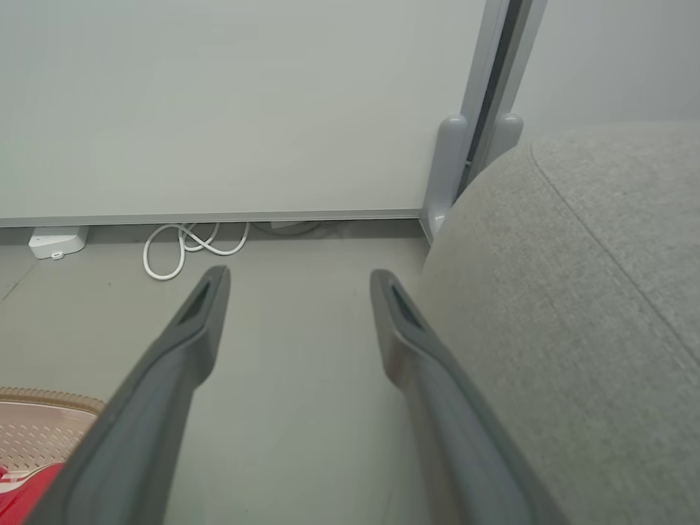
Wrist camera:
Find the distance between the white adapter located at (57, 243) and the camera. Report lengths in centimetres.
60.9

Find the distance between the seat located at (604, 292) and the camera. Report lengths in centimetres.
16.4

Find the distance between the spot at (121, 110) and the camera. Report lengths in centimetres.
47.4

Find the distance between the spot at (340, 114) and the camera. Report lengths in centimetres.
51.3

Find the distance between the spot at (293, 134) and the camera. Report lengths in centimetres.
52.7

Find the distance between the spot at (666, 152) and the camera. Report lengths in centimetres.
21.1

